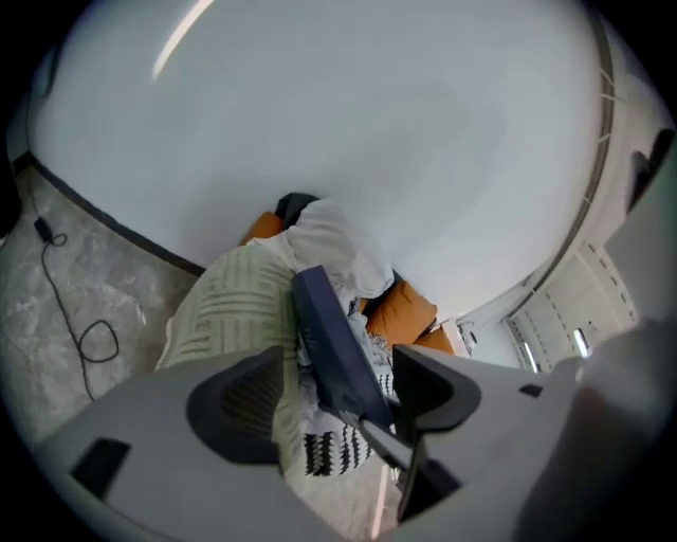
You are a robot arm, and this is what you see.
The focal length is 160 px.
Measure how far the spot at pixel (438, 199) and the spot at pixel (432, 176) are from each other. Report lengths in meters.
approx 0.093m
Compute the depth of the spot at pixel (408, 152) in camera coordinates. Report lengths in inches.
Estimated at 13.7in.
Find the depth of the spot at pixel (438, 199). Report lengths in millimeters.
Its depth is about 460mm.
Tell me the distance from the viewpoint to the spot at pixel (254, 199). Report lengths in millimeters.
About 385mm.
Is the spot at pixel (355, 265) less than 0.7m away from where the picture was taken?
Yes
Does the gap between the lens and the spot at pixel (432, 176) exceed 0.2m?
Yes
